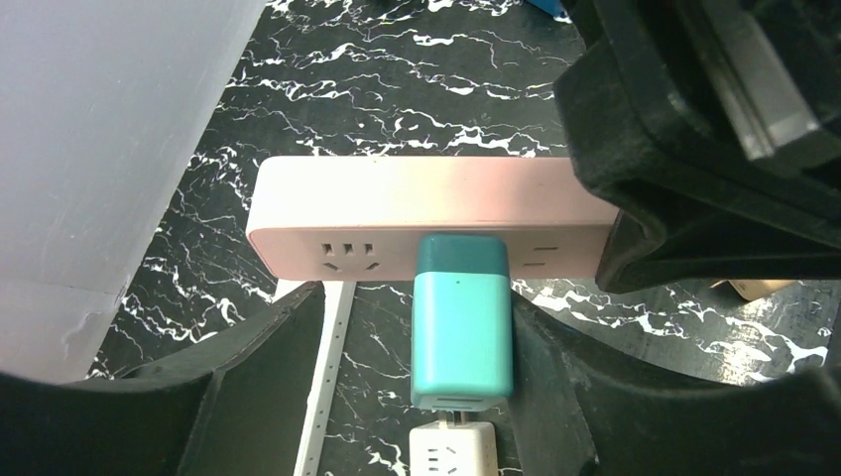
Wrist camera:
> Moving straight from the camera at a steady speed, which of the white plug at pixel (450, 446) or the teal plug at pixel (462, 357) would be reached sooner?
the teal plug
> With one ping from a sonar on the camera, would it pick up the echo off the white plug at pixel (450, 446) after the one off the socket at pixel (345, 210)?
yes
